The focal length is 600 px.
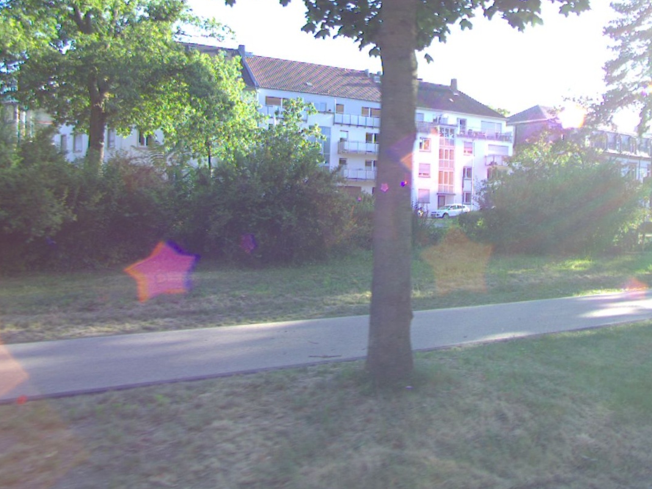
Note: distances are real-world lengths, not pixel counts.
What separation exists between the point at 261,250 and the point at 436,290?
3374 millimetres

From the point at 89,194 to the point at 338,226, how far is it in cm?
490

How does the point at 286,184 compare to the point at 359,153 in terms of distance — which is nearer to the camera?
the point at 286,184

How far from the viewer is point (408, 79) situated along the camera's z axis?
4.02m

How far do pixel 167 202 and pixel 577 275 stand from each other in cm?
778

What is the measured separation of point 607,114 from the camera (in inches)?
2024

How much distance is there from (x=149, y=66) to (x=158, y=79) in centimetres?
346

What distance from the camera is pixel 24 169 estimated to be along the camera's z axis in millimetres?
7978

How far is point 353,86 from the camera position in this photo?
64235 mm

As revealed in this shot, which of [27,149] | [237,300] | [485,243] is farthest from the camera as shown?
[485,243]

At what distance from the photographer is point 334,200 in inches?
444

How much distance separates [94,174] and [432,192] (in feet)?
198

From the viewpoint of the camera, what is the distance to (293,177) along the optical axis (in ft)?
37.5

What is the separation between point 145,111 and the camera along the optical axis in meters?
35.6

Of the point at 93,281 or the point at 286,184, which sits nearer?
the point at 93,281

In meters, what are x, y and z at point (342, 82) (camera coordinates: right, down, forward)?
(1.73, -16.83, 63.91)

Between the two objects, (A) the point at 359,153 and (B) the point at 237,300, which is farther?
(A) the point at 359,153

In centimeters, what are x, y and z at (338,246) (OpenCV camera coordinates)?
(26, 4, 1256)

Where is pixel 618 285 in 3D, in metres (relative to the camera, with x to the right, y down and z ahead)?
(4.90, 0.65, 10.09)

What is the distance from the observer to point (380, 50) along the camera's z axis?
4.06 m

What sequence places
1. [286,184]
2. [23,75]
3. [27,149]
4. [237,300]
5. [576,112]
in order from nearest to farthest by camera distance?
[237,300], [27,149], [286,184], [23,75], [576,112]

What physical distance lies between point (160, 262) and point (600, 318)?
20.9 ft

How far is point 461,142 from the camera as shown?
227 ft
